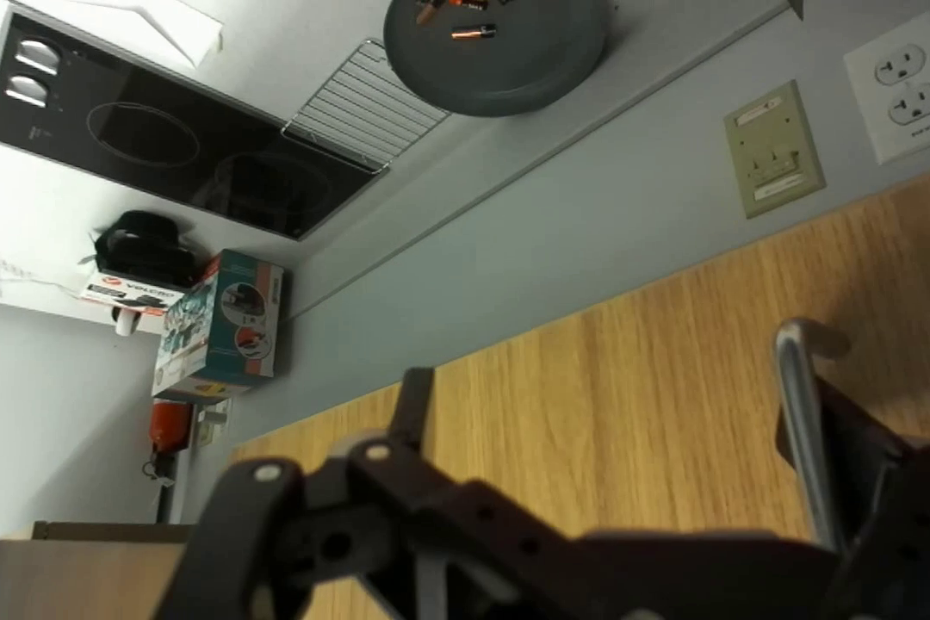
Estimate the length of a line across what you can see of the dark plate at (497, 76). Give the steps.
Physical span ≈ 25.1 cm
Opposite edges: (388, 58), (598, 58)
Apparent span = 598 − 388 = 210 px
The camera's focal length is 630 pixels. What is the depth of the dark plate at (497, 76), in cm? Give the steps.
Distance from the camera = focal length × physical span ÷ apparent span = 630 × 25.1 ÷ 210 = 75.3 cm
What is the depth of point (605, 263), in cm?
71.1
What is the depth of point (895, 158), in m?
0.51
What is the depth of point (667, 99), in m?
0.70
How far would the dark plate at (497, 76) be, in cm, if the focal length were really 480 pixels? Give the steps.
Distance from the camera = focal length × physical span ÷ apparent span = 480 × 25.1 ÷ 210 = 57.4 cm
